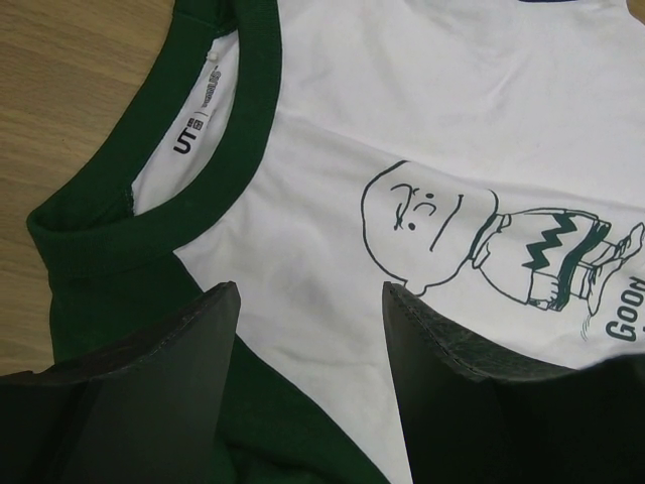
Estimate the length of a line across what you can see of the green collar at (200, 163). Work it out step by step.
True size ~ 7.6 cm
Endpoints: (126, 112), (242, 192)
Size in pixels = sqrt((242 - 126)**2 + (192 - 112)**2) = 141 px
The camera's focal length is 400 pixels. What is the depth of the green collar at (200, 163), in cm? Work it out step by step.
Distance = focal length * true size / size in pixels = 400 * 7.6 / 141 = 21.6 cm
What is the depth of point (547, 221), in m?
0.293
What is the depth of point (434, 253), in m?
0.270
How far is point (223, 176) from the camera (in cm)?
23.0
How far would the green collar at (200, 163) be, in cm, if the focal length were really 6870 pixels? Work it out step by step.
Distance = focal length * true size / size in pixels = 6870 * 7.6 / 141 = 370.3 cm
